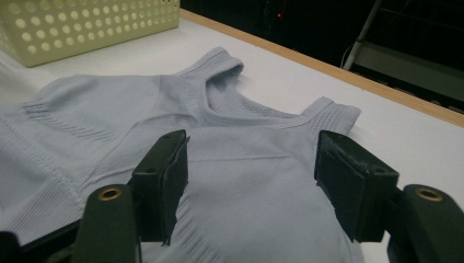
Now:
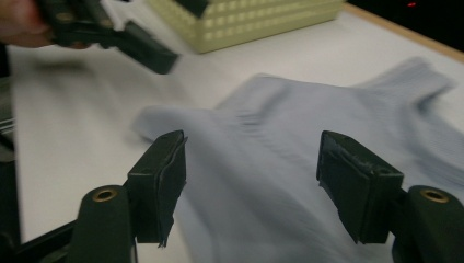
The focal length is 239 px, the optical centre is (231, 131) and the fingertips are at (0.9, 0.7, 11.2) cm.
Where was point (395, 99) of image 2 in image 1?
[198, 79]
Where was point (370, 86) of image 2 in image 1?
[184, 73]
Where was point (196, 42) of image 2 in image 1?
[20, 56]
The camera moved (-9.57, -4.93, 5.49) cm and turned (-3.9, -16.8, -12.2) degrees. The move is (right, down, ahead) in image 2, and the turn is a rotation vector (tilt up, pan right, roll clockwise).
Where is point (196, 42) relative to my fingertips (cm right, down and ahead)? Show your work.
In image 1: (20, 56)
Lens distortion: small
Corrected for the turn = (20, 56) rotated by (3.9, 16.8, 12.2) degrees = (135, 22)
Disparity in x = 135 - 196 = -61 px
Pixels from centre = 135 - 231 = -96 px
Depth = (focal length × move right - pixels from centre × move ahead) / disparity = (239 × (-9.57) - (-96) × 5.49) / (-61) = (-2287.23 - (-527.04)) / (-61) = -1760.19 / (-61) = 28.9 cm
Right of the camera = (x - centre x) × depth / focal length = (196 - 231) × 28.9 / 239 = -4.2 cm
Down from the camera = (y - centre y) × depth / focal length = (42 - 131) × 28.9 / 239 = -10.8 cm
From the fingertips = (right, down, depth) - fingertips = (-4.2, -10.8, 28.9) - (0.9, 0.7, 11.2) = (-5.1, -11.5, 17.7) cm
Between the fingers? no
